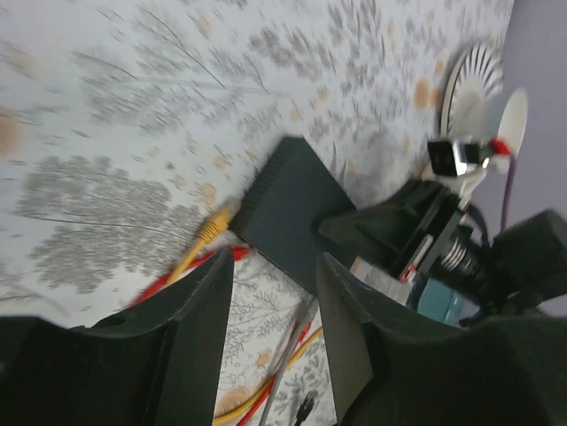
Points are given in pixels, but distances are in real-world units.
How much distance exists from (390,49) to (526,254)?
25.4cm

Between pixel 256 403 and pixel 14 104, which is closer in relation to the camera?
pixel 14 104

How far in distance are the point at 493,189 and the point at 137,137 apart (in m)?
0.646

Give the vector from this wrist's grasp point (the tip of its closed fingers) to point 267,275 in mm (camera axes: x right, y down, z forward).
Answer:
(-8, 40, 190)

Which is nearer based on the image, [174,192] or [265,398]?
[174,192]

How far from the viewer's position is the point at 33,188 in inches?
7.81

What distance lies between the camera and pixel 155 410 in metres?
0.064

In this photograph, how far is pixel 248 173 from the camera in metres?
0.297

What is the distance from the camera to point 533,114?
588 mm

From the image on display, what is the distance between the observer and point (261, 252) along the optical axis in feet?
0.967

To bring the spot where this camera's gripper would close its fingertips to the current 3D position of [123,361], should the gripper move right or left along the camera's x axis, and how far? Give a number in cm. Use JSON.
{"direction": "left", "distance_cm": 2.0}

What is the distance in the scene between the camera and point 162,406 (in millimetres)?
66

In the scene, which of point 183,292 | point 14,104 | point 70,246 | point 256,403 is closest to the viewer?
point 183,292

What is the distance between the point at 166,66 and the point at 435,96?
38.7 centimetres

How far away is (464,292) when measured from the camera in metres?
0.352

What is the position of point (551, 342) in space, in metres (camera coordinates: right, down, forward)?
(0.026, 0.012, 0.032)

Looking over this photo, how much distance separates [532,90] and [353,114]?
432mm

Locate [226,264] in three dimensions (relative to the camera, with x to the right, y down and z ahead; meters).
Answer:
(-0.018, 0.017, 0.128)

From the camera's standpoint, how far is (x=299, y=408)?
427 millimetres

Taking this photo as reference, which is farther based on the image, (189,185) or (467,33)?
(467,33)

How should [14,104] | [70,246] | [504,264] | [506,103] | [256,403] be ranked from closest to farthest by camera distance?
[14,104], [70,246], [504,264], [256,403], [506,103]

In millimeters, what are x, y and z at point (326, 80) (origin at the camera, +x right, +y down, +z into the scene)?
(48, -130, 333)

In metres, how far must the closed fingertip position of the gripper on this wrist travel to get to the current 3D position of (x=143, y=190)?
0.134

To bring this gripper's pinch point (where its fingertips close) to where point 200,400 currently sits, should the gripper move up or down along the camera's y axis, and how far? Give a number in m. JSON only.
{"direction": "down", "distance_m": 0.029}

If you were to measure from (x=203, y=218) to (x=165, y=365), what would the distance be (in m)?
0.221

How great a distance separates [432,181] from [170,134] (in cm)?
24.0

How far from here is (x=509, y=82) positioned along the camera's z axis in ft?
2.013
